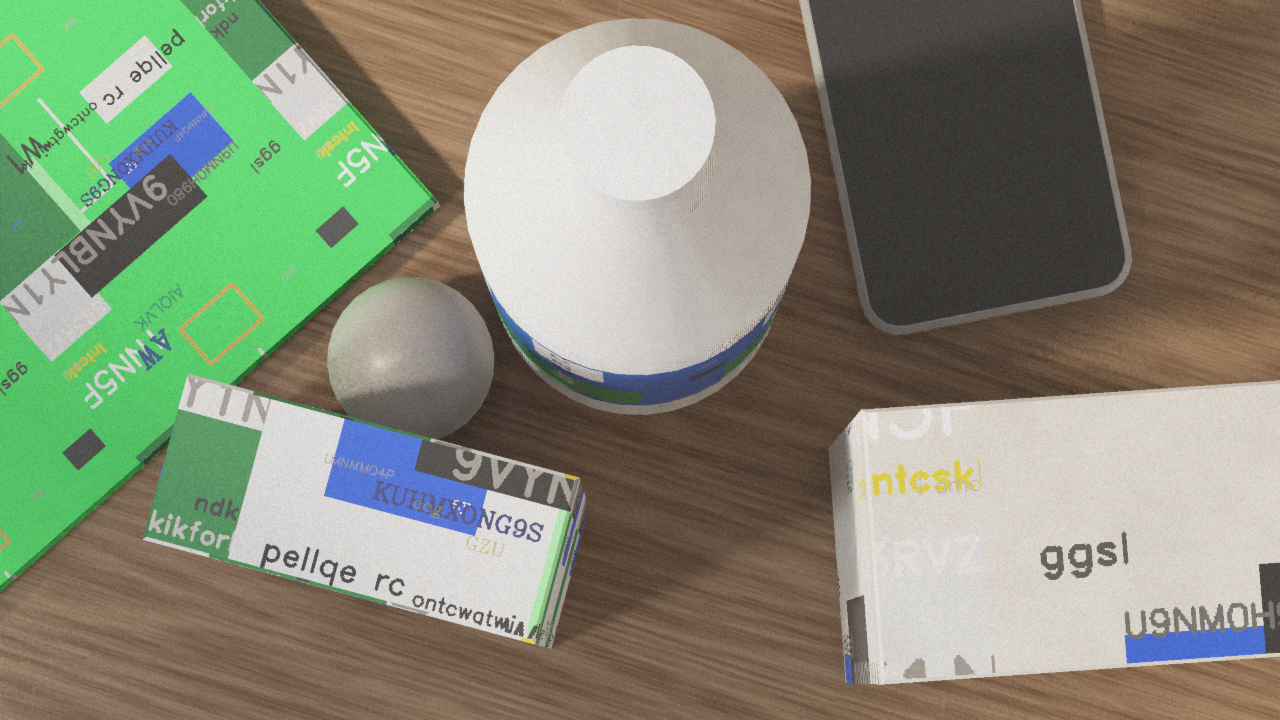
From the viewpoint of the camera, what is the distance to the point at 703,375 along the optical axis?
1020mm

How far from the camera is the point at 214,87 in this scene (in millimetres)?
1114

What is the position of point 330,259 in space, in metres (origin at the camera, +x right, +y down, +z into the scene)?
(-0.080, -0.026, 1.111)

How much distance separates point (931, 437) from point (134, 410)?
0.25m

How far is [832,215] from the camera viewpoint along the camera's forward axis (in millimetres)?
1125

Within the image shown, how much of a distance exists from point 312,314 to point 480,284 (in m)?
0.04

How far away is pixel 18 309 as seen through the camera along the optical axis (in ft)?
3.64

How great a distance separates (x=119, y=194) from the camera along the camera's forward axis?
111.2cm

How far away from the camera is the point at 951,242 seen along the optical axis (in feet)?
3.66

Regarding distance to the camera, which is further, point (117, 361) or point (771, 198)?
point (117, 361)

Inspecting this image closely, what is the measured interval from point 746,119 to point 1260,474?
145 millimetres

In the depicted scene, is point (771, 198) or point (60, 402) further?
point (60, 402)

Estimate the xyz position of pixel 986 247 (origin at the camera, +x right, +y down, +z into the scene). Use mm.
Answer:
(90, -29, 1116)

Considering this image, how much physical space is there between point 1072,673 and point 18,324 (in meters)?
0.29

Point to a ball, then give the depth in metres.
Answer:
[411, 357], 1.079 metres

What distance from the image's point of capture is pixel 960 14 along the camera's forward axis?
1120mm

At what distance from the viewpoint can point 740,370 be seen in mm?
1113

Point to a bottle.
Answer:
[637,212]

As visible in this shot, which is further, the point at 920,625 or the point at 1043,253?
the point at 1043,253
